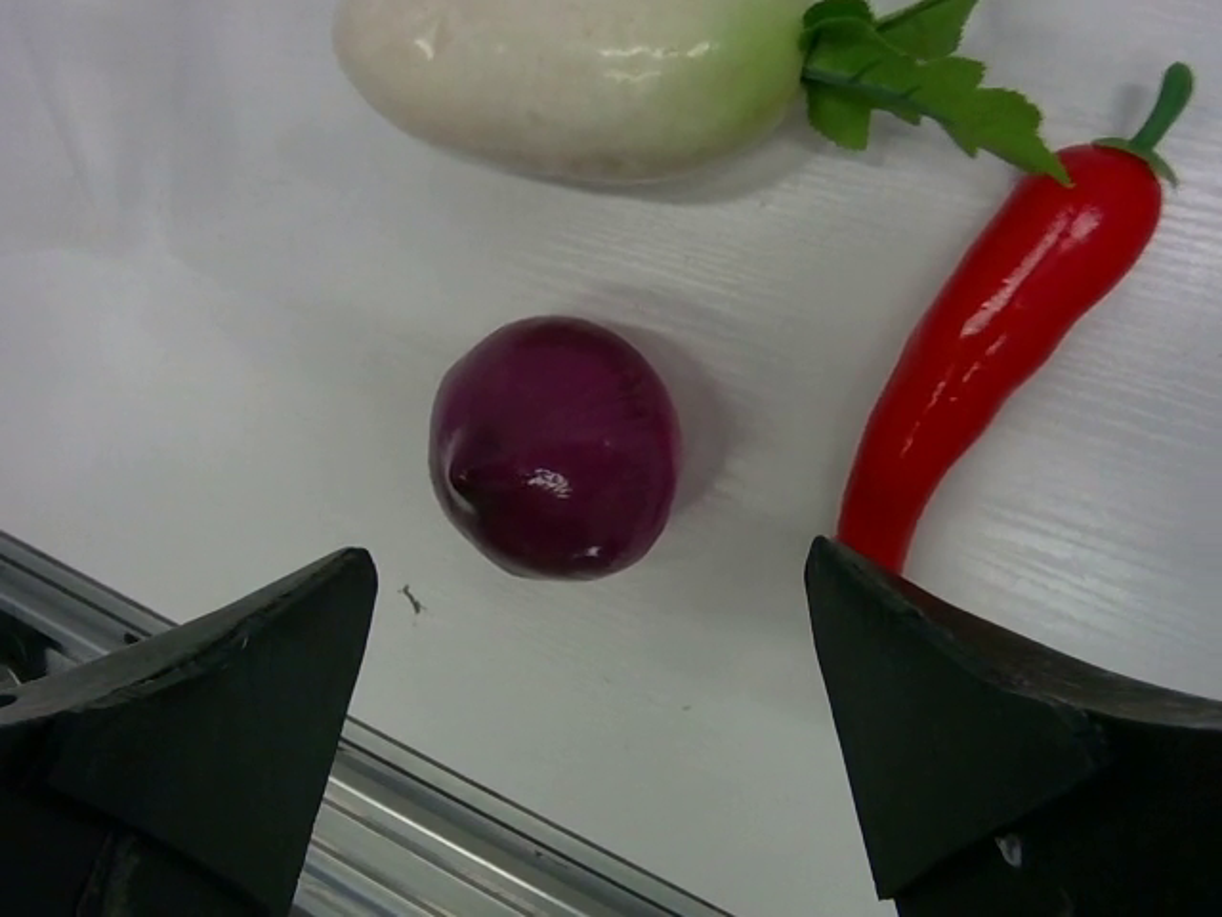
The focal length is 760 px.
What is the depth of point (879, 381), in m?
0.21
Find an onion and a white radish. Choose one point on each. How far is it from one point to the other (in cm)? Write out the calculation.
Onion: at (554, 447), depth ≈ 18.9 cm
White radish: at (579, 90), depth ≈ 17.0 cm
Offset in the image plane ≈ 8.1 cm
Depth offset = 18.9 − 17.0 = 1.9 cm
Straight-line distance = √(offset in the image plane² + depth offset²) = √(8.1² + 1.9²) = 8.3 cm
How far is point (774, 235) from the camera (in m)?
0.21
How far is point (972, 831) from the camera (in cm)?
8.2
